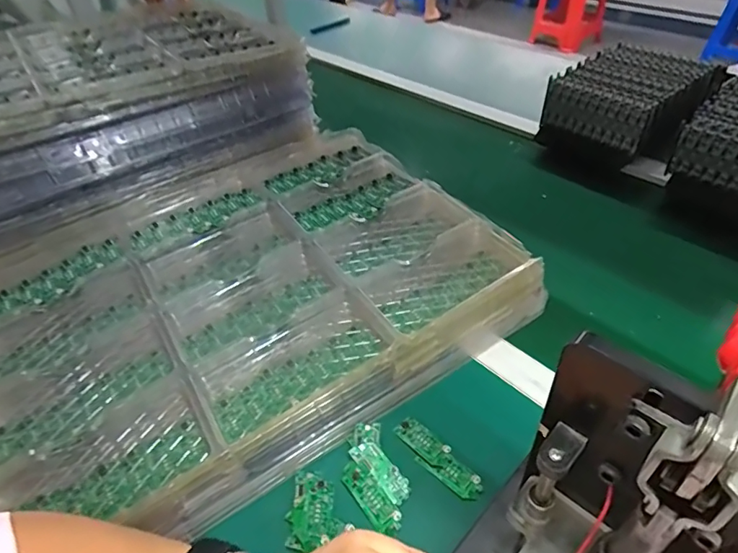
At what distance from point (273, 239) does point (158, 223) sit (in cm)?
15.6

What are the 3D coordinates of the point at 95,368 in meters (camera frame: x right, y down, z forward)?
(-0.265, 0.089, 0.471)

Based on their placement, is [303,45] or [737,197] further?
[303,45]

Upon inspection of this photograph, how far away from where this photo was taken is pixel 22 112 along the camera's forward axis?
613 millimetres

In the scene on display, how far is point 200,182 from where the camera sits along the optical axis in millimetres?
651

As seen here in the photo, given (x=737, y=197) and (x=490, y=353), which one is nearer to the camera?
(x=490, y=353)

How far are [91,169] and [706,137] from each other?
2.638 ft

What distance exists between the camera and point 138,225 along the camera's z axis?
62.1 cm

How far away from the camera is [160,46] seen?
764mm

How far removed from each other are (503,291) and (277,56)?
50.9 cm

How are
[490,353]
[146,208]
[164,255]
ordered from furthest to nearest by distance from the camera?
[146,208] → [164,255] → [490,353]

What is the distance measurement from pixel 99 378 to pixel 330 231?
0.925ft

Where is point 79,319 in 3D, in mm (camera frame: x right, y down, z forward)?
(-307, 46, 517)

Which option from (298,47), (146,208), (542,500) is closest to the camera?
(542,500)

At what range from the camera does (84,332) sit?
501 mm

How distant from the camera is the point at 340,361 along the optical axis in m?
0.454

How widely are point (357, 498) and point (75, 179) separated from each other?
0.562m

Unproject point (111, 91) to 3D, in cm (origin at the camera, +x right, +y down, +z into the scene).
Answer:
(-33.7, -24.2, 63.9)

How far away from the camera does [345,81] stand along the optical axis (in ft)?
2.687

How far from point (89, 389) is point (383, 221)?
356 millimetres

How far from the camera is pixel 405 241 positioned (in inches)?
22.08

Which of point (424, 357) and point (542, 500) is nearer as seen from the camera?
point (542, 500)

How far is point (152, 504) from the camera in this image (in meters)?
0.367
